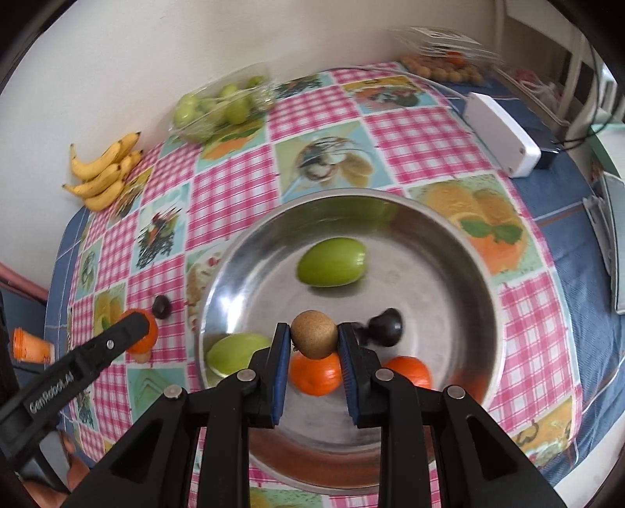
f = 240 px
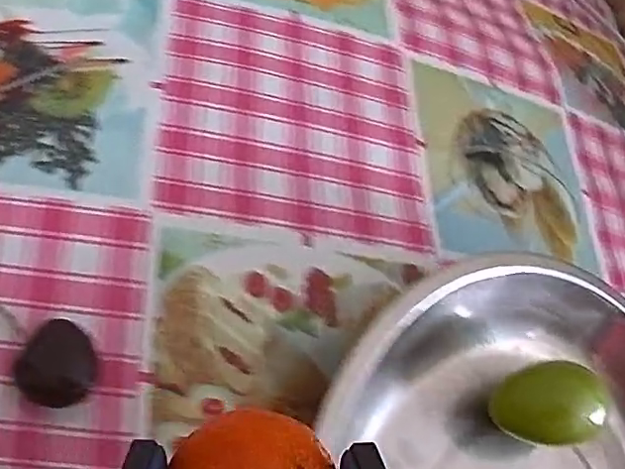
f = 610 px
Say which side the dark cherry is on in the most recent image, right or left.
left
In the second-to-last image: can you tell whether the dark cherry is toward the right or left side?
left
